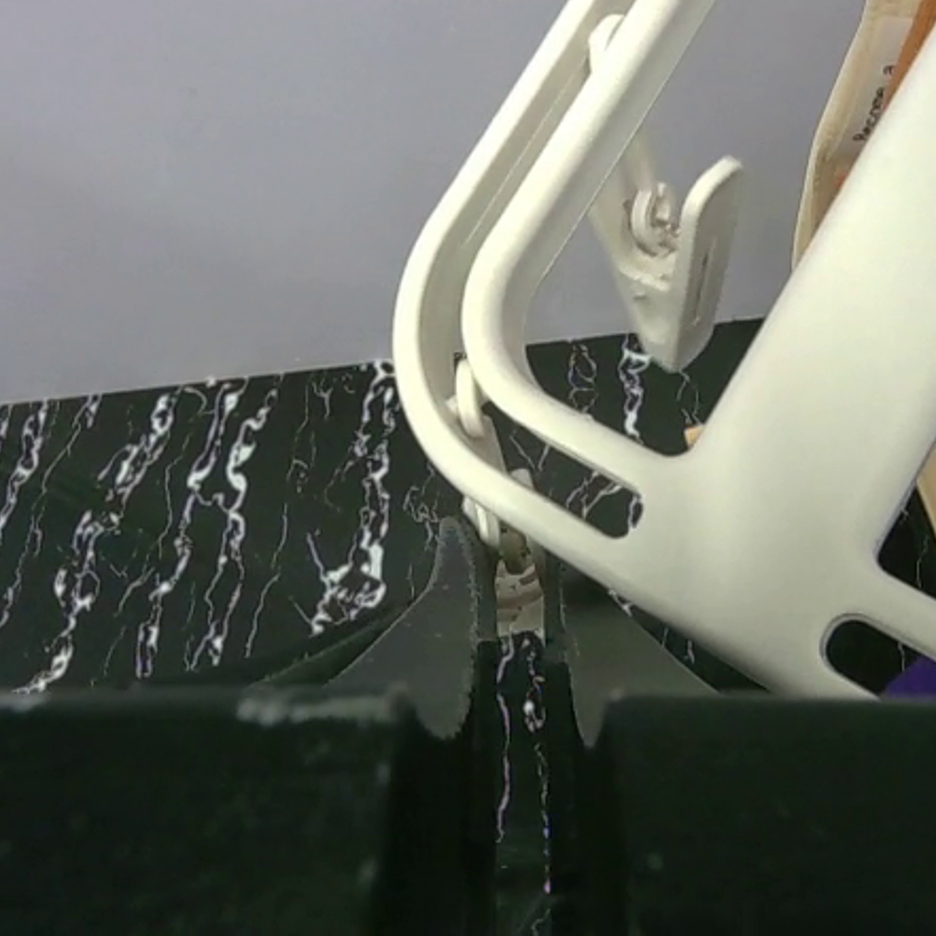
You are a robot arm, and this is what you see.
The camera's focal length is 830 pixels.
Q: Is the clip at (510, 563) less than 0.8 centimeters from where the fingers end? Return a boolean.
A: false
